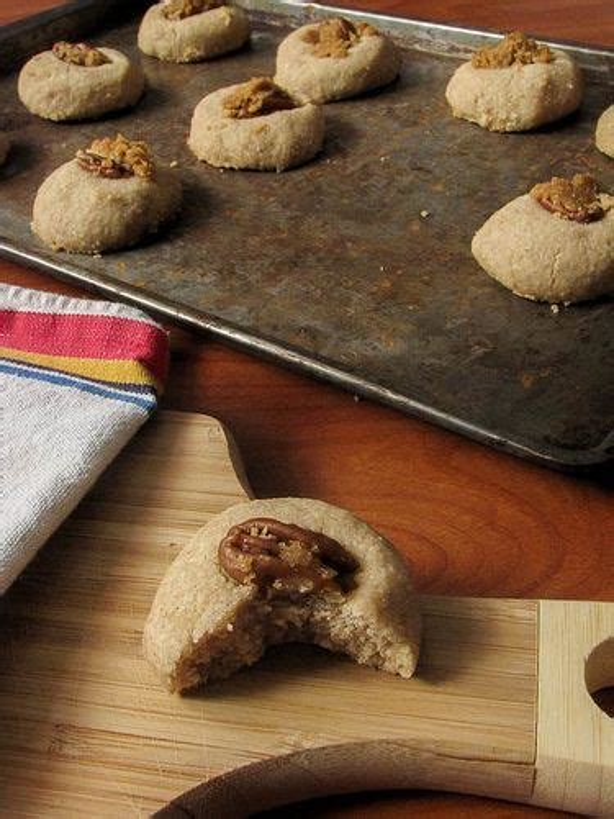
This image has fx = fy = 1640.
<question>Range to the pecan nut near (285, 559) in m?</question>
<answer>0.329 m.</answer>
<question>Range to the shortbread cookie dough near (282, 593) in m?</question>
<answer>0.330 m.</answer>
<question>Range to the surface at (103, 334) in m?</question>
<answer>0.415 m.</answer>
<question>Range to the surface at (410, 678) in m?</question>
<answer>0.327 m.</answer>
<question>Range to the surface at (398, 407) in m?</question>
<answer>0.413 m.</answer>
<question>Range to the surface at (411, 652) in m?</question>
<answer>0.325 m.</answer>
